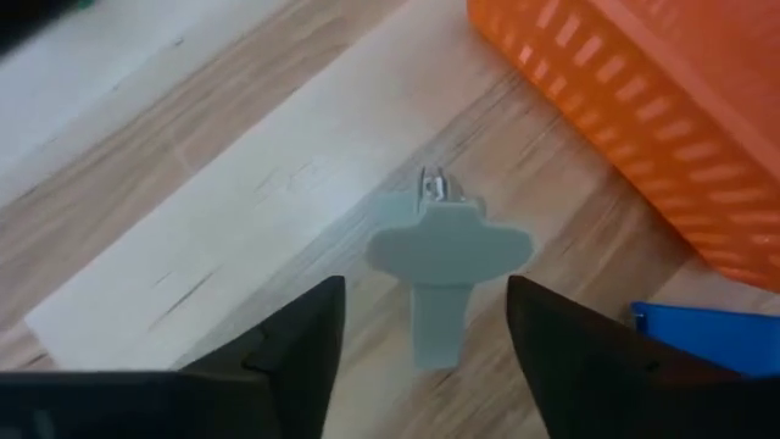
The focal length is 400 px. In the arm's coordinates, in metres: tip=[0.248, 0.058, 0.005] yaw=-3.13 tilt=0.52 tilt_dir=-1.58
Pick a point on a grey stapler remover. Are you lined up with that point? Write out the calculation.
Grey stapler remover: at (446, 259)
Going straight down, the gripper lands at: (429, 292)
Gap right in the image ≈ 0.002 m
Gap up in the image ≈ 0.007 m
Image right, in the arm's axes = (cos(yaw), sin(yaw)) = (cos(-3.13), sin(-3.13)) = (-1.000, -0.012)
Image up, in the arm's axes = (-sin(yaw), cos(yaw)) = (0.012, -1.000)
Move = gap right * image right + gap up * image up = 0.002 * (-1.000, -0.012) + 0.007 * (0.012, -1.000) = (-0.002, -0.007) m
Target = tip + move = (0.248, 0.058) + (-0.002, -0.007) = (0.246, 0.051) m
Length of the move = sqrt((-0.002)^2 + (-0.007)^2) = 0.007 m
Lined up (within 0.02 m)? 0.007 < 0.02, so yes
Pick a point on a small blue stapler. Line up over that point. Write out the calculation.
Small blue stapler: at (719, 337)
Going straight down, the gripper lands at: (429, 292)
Gap right in the image ≈ 0.082 m
Gap up in the image ≈ -0.014 m
Image right, in the arm's axes = (cos(yaw), sin(yaw)) = (cos(-3.13), sin(-3.13)) = (-1.000, -0.012)
Image up, in the arm's axes = (-sin(yaw), cos(yaw)) = (0.012, -1.000)
Move = gap right * image right + gap up * image up = 0.082 * (-1.000, -0.012) + (-0.014) * (0.012, -1.000) = (-0.082, 0.013) m
Target = tip + move = (0.248, 0.058) + (-0.082, 0.013) = (0.166, 0.071) m
Length of the move = sqrt((-0.082)^2 + 0.013^2) = 0.083 m
Lined up before moving (within 0.02 m)? 0.083 >= 0.02, so no
